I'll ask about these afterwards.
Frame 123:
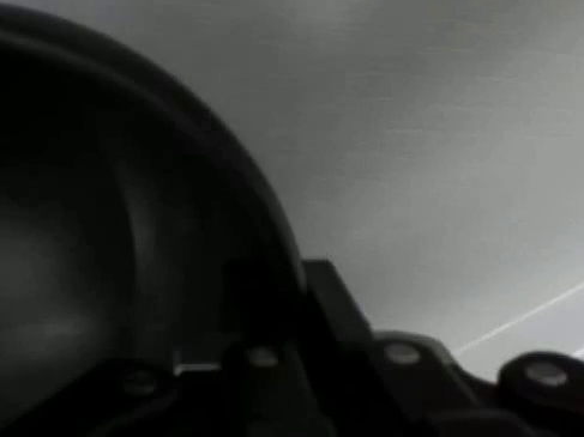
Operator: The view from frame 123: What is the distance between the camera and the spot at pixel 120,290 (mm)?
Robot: 204 mm
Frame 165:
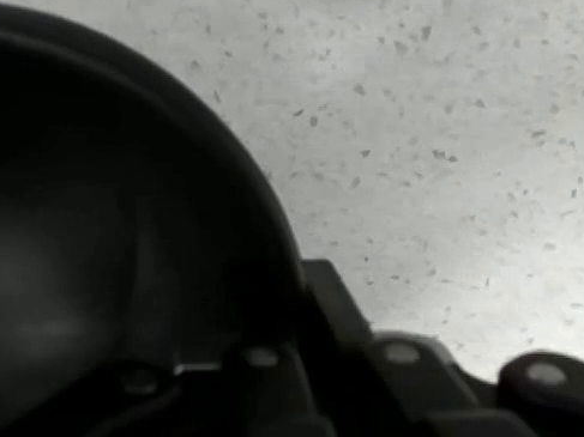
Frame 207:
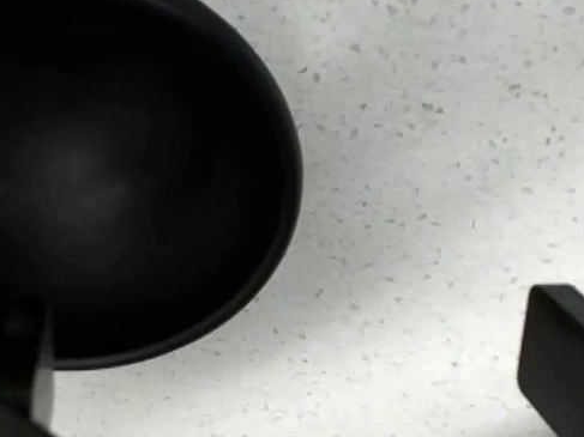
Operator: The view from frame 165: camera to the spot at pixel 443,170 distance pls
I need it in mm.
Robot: 253 mm
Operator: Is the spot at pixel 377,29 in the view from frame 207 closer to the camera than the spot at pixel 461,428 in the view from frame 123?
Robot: no
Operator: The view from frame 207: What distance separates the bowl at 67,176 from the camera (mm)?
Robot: 257 mm
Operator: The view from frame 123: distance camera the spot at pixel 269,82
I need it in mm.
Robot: 232 mm
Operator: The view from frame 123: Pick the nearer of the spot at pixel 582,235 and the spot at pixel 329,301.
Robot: the spot at pixel 329,301
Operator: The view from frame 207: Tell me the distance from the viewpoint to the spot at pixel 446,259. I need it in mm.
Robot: 325 mm
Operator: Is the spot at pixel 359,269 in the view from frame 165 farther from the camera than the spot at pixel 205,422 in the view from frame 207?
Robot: no
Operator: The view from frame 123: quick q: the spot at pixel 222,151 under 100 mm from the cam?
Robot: no
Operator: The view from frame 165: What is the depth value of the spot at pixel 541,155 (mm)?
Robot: 254 mm
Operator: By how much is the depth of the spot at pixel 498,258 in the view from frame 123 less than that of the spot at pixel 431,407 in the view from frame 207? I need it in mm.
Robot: 96 mm
